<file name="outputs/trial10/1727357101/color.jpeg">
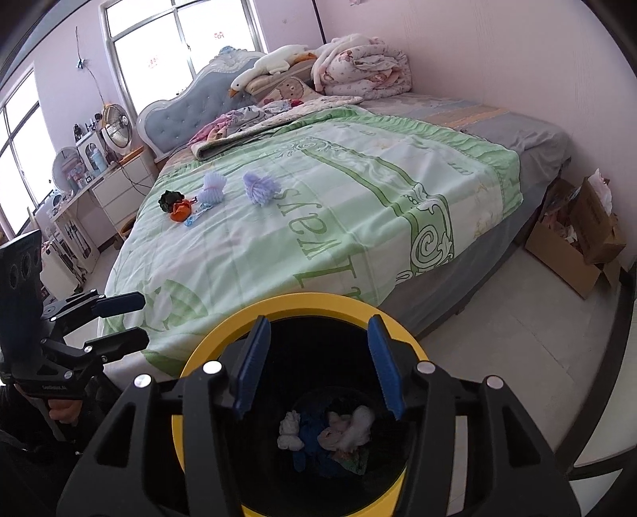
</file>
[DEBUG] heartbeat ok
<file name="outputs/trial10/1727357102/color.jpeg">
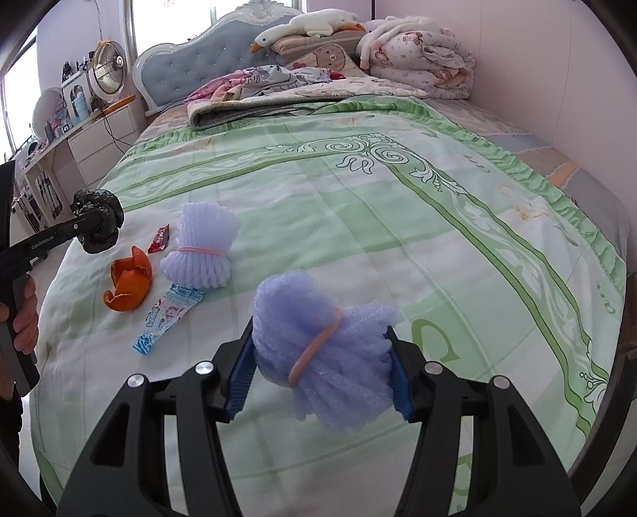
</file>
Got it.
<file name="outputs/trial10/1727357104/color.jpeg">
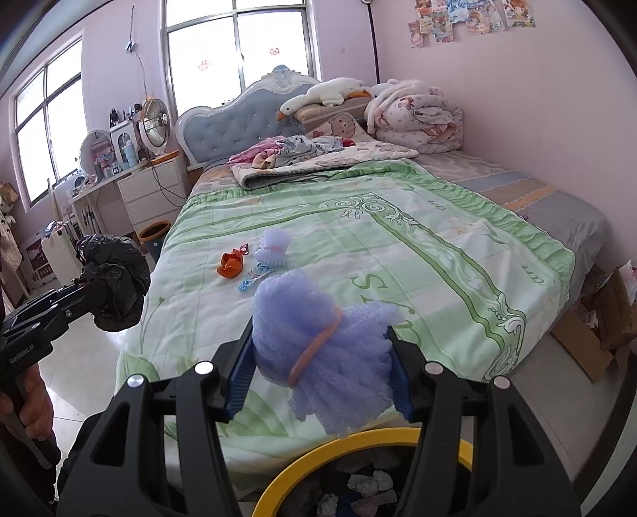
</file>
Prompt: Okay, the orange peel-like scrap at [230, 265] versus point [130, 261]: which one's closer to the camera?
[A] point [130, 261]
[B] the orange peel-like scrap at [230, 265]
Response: [A]

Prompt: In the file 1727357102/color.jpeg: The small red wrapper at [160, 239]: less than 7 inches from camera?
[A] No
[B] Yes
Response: [A]

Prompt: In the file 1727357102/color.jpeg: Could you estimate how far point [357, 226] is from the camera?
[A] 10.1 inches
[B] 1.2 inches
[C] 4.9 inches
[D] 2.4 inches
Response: [A]

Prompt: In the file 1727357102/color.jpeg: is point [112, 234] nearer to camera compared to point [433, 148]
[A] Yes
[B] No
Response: [A]

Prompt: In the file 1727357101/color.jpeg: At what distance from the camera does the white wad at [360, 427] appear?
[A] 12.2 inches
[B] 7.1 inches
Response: [A]

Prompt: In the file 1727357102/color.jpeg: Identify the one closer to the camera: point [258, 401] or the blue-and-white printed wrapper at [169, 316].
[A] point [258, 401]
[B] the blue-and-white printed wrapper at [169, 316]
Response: [A]

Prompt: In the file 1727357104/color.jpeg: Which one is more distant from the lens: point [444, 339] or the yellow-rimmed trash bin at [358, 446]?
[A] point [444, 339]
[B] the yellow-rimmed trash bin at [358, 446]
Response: [A]

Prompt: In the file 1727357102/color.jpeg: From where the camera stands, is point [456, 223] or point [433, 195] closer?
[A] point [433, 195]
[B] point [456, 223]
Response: [B]

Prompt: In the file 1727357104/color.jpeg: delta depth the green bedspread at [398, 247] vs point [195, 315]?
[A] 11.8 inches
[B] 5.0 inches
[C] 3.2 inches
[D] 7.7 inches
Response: [B]

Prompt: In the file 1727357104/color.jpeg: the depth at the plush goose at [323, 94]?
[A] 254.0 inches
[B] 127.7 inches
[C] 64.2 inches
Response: [C]

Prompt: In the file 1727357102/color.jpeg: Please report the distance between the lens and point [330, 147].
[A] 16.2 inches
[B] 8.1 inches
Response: [A]

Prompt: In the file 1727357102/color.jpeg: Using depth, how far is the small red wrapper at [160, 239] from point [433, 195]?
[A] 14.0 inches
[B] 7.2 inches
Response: [A]

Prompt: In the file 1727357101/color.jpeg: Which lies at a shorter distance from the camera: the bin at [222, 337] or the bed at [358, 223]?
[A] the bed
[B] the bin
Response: [B]

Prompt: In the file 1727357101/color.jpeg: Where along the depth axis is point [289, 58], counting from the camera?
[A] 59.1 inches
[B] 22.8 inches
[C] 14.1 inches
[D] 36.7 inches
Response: [A]

